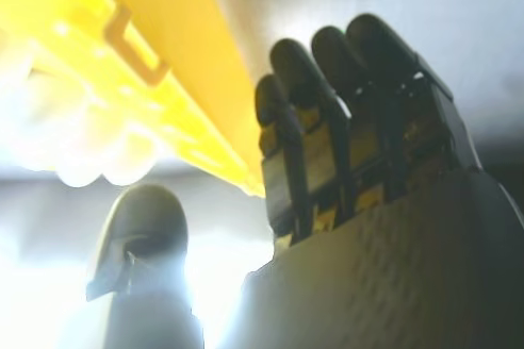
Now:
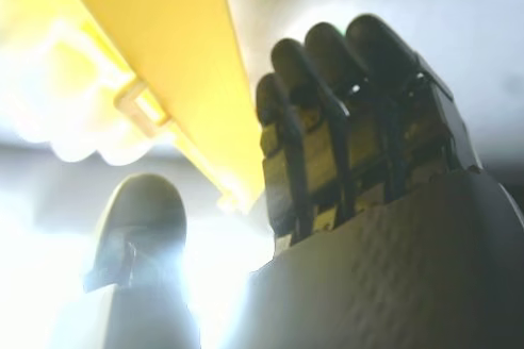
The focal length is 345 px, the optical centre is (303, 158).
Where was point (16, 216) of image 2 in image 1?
[5, 250]
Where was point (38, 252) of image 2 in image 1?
[31, 284]
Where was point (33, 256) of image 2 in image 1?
[26, 289]
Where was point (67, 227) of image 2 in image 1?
[57, 256]
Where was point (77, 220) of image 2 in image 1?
[67, 248]
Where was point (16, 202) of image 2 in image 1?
[4, 236]
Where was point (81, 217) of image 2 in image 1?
[71, 245]
